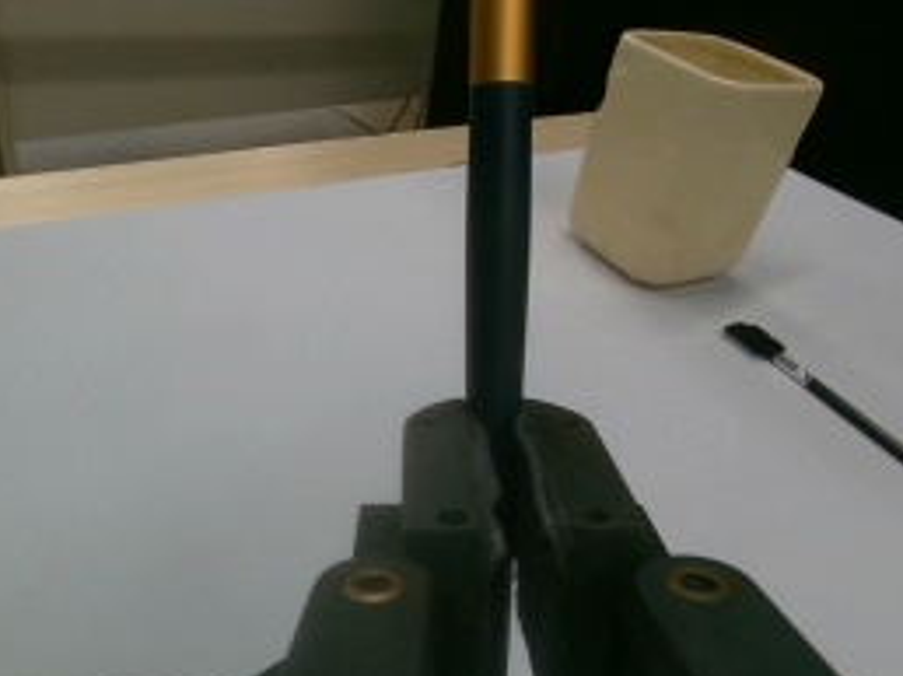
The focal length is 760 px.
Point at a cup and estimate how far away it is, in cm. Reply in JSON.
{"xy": [705, 110], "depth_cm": 34.9}
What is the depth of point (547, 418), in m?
0.089
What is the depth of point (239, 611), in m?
0.217
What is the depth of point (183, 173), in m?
0.472
